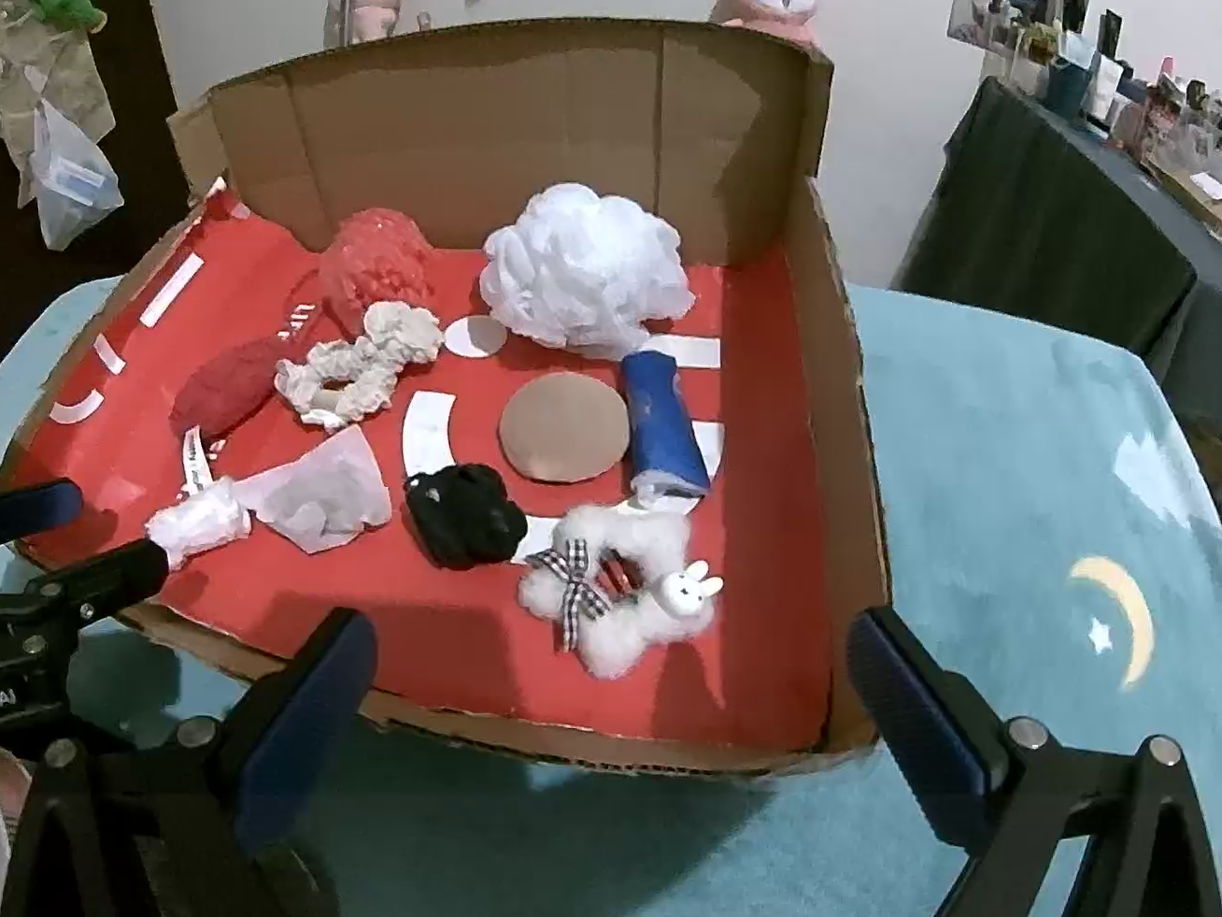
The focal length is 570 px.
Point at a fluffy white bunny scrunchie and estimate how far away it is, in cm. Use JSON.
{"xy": [618, 594], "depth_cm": 18.2}
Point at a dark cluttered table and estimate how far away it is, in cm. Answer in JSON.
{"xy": [1075, 265], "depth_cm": 55.6}
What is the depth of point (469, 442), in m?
0.23
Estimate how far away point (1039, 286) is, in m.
0.65
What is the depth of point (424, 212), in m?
0.31
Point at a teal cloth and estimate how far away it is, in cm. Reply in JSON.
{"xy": [1028, 501], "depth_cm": 21.6}
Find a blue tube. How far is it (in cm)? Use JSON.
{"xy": [663, 420], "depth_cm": 22.1}
